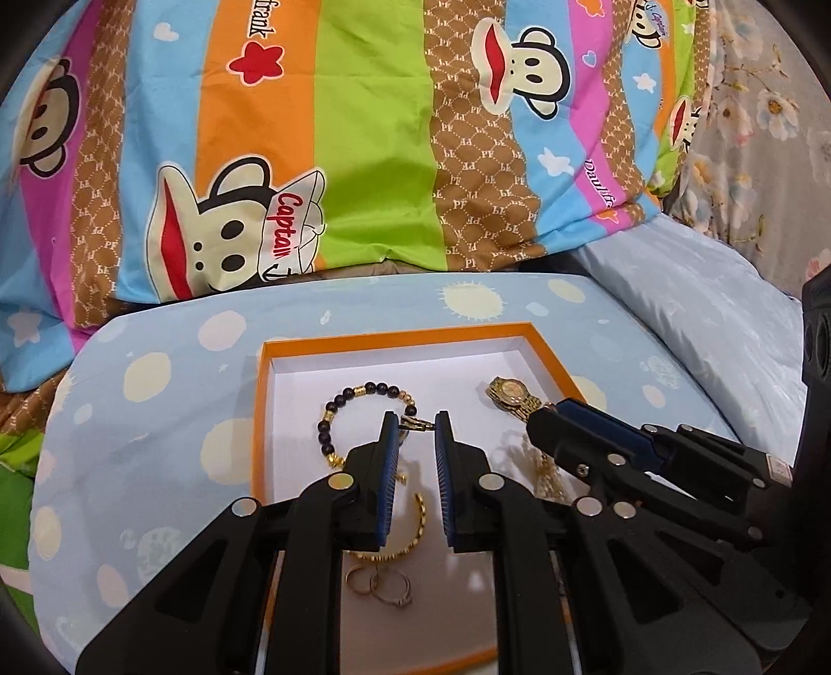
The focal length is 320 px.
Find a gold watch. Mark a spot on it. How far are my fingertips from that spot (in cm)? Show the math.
Where the fingertips would meet: at (414, 420), depth ≈ 13.1 cm
Gold watch: at (509, 394), depth ≈ 21.9 cm
Ahead = object depth - fingertip depth = 21.9 - 13.1 = 8.8 cm
Right of the fingertips ≈ 6.7 cm
Down from the fingertips ≈ 0.6 cm
Straight-line distance = √(ahead² + right² + down²) = √(8.8² + 6.7² + 0.6²) = 11.1 cm
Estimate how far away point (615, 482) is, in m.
0.079
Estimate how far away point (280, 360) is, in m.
0.213
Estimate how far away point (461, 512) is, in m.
0.072
